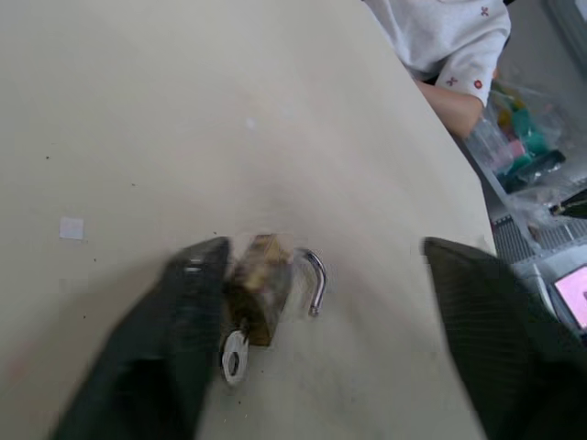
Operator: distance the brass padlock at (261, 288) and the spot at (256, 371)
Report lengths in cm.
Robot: 2.3 cm
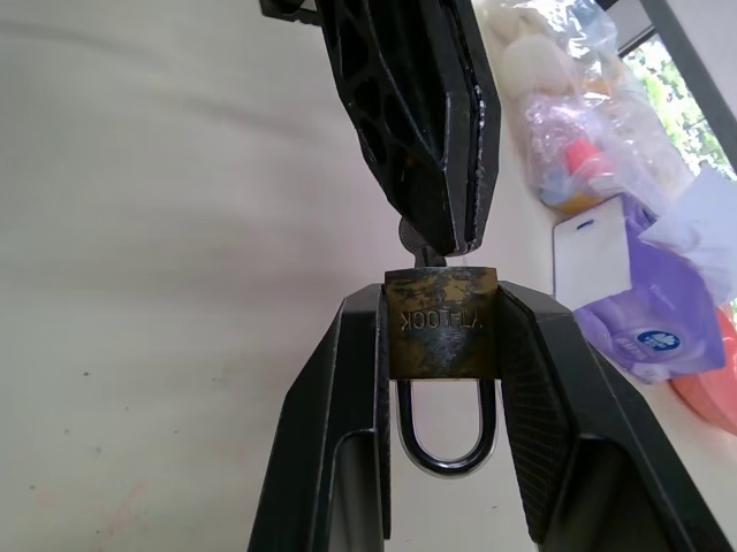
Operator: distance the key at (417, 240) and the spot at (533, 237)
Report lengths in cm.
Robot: 28.1 cm
